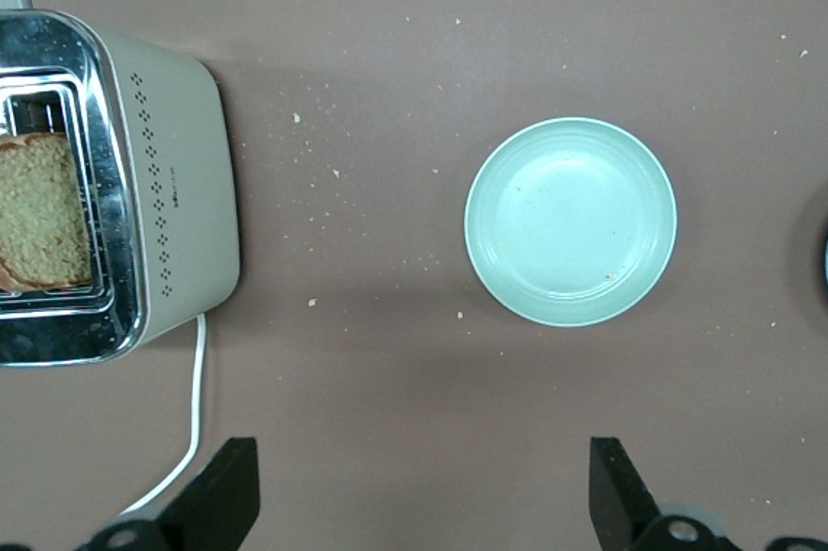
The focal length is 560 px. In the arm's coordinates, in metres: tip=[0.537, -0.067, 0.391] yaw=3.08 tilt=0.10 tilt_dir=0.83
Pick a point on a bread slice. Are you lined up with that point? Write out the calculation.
Bread slice: pixel (39, 226)
Going straight down, the gripper lands at: (475, 237)
Offset right in the picture ≈ -0.286 m
Offset up in the picture ≈ 0.038 m
Picture right, in the arm's axes = (cos(yaw), sin(yaw)) = (cos(3.08), sin(3.08)) = (-0.998, 0.062)
Picture up, in the arm's axes = (-sin(yaw), cos(yaw)) = (-0.062, -0.998)
Move = offset right × picture right + offset up × picture up = -0.286 × (-0.998, 0.062) + 0.038 × (-0.062, -0.998) = (0.283, -0.056) m
Target = tip + move = (0.537, -0.067) + (0.283, -0.056) = (0.820, -0.123) m
Distance to move = √(0.283² + (-0.056)²) = 0.288 m
Lined up (within 0.02 m)? 0.288 ≥ 0.02, so no
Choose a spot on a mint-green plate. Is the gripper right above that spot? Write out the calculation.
Mint-green plate: pixel (570, 205)
Going straight down, the gripper lands at: (475, 237)
Offset right in the picture ≈ 0.091 m
Offset up in the picture ≈ 0.029 m
Picture right, in the arm's axes = (cos(yaw), sin(yaw)) = (cos(3.08), sin(3.08)) = (-0.998, 0.062)
Picture up, in the arm's axes = (-sin(yaw), cos(yaw)) = (-0.062, -0.998)
Move = offset right × picture right + offset up × picture up = 0.091 × (-0.998, 0.062) + 0.029 × (-0.062, -0.998) = (-0.093, -0.023) m
Target = tip + move = (0.537, -0.067) + (-0.093, -0.023) = (0.444, -0.090) m
Distance to move = √((-0.093)² + (-0.023)²) = 0.096 m
Lined up (within 0.02 m)? 0.096 ≥ 0.02, so no
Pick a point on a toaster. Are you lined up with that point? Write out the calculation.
Toaster: pixel (135, 106)
Going straight down, the gripper lands at: (475, 237)
Offset right in the picture ≈ -0.237 m
Offset up in the picture ≈ 0.120 m
Picture right, in the arm's axes = (cos(yaw), sin(yaw)) = (cos(3.08), sin(3.08)) = (-0.998, 0.062)
Picture up, in the arm's axes = (-sin(yaw), cos(yaw)) = (-0.062, -0.998)
Move = offset right × picture right + offset up × picture up = -0.237 × (-0.998, 0.062) + 0.120 × (-0.062, -0.998) = (0.229, -0.134) m
Target = tip + move = (0.537, -0.067) + (0.229, -0.134) = (0.766, -0.201) m
Distance to move = √(0.229² + (-0.134)²) = 0.265 m
Lined up (within 0.02 m)? 0.265 ≥ 0.02, so no
